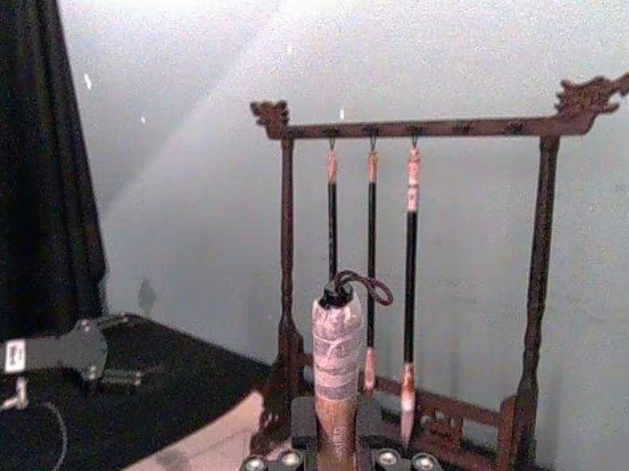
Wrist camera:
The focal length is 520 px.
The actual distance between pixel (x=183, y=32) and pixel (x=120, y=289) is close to 541 mm.
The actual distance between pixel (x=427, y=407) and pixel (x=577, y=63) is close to 330 mm.
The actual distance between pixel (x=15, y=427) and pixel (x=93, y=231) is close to 508 mm.
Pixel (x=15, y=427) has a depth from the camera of 630 mm.
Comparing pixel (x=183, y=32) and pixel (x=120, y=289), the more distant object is pixel (x=120, y=289).
